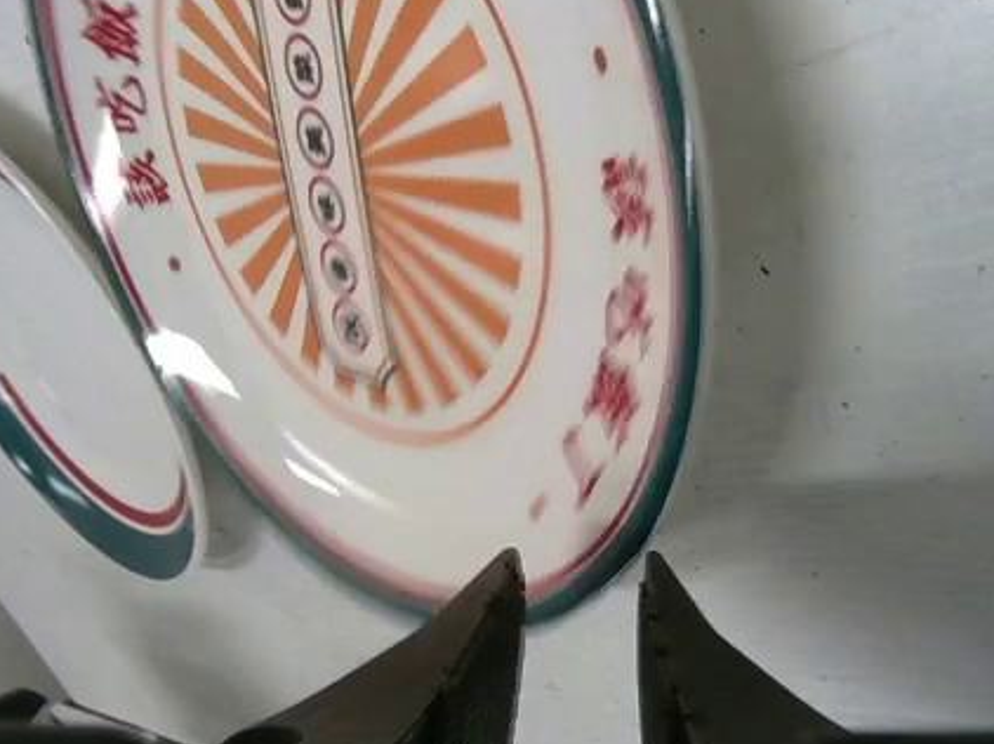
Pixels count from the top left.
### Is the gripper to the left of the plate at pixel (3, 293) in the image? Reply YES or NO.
NO

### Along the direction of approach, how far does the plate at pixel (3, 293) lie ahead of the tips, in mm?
169 millimetres

